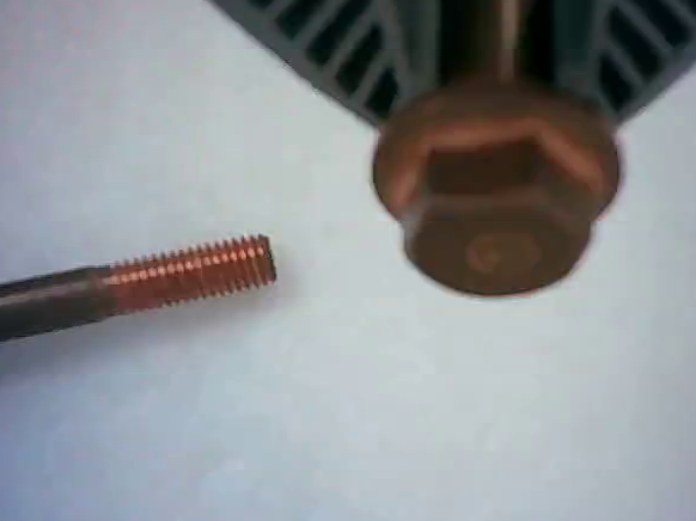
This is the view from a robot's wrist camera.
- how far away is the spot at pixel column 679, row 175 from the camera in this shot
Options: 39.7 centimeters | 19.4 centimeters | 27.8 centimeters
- 19.4 centimeters
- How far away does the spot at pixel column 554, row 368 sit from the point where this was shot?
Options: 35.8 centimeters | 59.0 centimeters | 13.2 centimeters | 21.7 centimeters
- 21.7 centimeters
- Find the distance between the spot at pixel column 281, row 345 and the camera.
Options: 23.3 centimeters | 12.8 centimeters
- 23.3 centimeters
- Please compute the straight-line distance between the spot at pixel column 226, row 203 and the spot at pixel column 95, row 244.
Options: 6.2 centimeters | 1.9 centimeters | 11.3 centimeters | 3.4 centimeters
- 6.2 centimeters
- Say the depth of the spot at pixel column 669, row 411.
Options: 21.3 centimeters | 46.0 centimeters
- 21.3 centimeters
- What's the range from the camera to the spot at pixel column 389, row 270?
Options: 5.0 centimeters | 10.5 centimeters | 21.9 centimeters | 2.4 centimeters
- 21.9 centimeters
